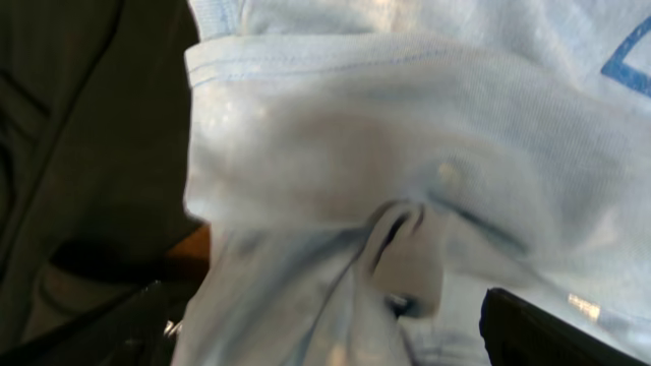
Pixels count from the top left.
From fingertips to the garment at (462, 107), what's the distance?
8.8 centimeters.
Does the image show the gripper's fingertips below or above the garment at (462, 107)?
Below.
